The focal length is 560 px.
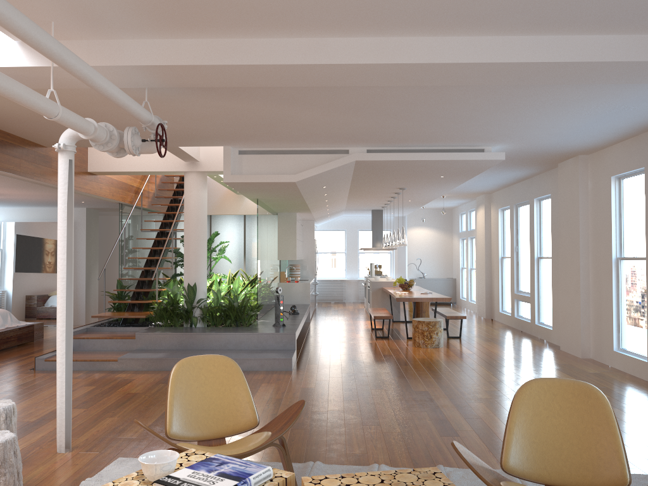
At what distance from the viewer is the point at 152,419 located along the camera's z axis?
4.69 metres

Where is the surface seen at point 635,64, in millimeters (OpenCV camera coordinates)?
(2049, -1177, 3696)

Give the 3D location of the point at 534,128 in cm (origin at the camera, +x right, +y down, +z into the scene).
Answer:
(222, -121, 593)

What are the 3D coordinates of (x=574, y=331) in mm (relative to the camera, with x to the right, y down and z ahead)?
(3417, 1214, 7662)

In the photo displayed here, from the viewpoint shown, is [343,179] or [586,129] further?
[343,179]

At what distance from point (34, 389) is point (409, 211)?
10.6 m

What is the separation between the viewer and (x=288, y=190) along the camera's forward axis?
7.66 meters

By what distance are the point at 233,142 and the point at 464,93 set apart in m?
2.95

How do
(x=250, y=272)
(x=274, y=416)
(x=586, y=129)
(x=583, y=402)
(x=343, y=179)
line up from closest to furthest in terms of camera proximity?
(x=583, y=402), (x=274, y=416), (x=586, y=129), (x=343, y=179), (x=250, y=272)

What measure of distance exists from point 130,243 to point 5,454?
712cm

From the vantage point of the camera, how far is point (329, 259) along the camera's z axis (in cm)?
1682

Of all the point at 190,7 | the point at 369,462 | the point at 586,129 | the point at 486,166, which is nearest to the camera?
the point at 190,7

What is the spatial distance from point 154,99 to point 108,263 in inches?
338

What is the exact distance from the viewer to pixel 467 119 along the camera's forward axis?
5539 millimetres

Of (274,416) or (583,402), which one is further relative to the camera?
(274,416)

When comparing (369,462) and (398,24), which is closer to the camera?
(398,24)

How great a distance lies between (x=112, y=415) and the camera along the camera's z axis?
15.8ft

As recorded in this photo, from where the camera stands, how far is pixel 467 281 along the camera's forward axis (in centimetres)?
1437

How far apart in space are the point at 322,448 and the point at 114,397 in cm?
249

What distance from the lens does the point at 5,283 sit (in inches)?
438

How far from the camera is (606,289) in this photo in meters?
7.00

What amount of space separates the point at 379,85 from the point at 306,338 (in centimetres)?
592

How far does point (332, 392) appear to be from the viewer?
221 inches
